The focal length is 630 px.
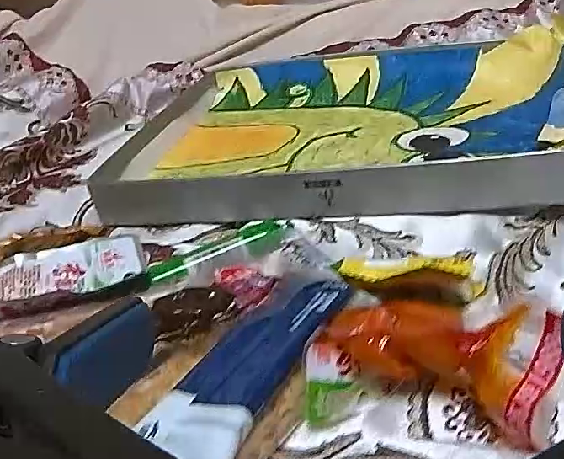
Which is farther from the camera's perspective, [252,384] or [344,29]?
[344,29]

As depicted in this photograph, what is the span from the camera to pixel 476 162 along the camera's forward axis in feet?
1.149

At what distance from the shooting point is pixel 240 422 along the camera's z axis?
0.747 ft

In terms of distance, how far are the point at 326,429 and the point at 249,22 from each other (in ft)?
1.880

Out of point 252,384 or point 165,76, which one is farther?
point 165,76

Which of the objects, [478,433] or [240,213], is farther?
[240,213]

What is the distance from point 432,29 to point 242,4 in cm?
28.4

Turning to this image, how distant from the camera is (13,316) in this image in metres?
0.328

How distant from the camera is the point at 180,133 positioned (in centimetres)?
57.8

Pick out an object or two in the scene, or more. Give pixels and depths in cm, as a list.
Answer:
- blue packet (256, 349): 27.3 cm
- orange wrapper (419, 349): 24.1 cm
- yellow wrapper (403, 269): 24.6 cm
- tray (350, 190): 38.3 cm

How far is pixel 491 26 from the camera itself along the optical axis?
1.961 feet

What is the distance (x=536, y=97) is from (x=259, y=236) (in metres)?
0.274

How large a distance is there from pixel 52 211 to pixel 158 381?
25.7 cm

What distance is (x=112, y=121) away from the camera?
24.13 inches

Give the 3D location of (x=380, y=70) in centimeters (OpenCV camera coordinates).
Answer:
(9.4, -15.2, 58.6)

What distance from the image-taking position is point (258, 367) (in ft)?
0.859

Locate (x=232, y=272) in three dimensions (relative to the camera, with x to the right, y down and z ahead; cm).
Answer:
(-2.5, 2.2, 32.2)

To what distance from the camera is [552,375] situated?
0.674 ft
